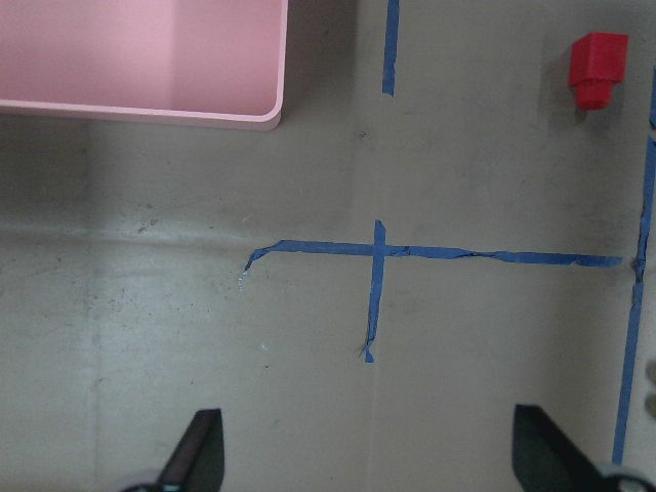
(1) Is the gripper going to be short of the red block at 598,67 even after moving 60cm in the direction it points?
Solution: No
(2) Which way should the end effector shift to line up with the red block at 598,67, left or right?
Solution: Right
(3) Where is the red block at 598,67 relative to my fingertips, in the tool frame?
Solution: Right: 20.2cm; up: 17.6cm; forward: 24.2cm
